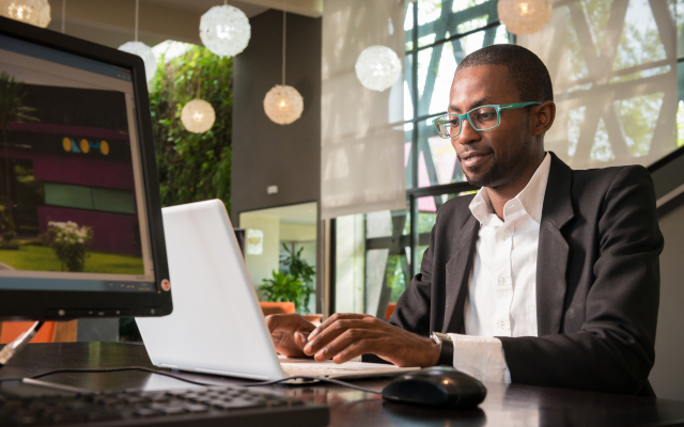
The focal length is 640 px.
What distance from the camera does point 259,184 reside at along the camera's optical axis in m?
9.51

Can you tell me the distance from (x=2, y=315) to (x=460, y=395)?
58cm

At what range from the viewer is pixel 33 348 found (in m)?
1.70

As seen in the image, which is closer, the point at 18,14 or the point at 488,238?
the point at 488,238

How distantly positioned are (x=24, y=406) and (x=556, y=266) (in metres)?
1.25

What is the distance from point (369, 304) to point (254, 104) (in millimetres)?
3675

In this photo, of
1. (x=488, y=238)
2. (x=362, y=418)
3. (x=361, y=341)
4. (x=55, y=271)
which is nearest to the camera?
(x=362, y=418)

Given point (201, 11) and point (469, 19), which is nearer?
point (469, 19)

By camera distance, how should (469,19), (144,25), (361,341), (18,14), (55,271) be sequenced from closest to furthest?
(55,271) → (361,341) → (18,14) → (469,19) → (144,25)

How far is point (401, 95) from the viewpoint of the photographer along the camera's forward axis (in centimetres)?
753

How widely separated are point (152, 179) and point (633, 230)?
3.52 ft

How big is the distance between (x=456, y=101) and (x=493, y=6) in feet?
18.1

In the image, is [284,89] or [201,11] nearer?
[284,89]

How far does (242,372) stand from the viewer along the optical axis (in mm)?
1046

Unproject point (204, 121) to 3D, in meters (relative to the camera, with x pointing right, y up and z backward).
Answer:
(-1.77, 1.19, -8.29)

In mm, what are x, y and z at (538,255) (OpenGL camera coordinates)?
(483, -104, -1579)

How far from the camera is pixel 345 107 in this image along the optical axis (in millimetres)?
8000

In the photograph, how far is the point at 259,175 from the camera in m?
9.52

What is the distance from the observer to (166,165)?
1219cm

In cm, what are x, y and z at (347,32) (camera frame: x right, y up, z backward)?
(7, 229, -809)

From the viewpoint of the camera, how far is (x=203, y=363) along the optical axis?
1.13m

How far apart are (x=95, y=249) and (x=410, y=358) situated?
602mm

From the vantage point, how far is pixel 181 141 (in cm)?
1184
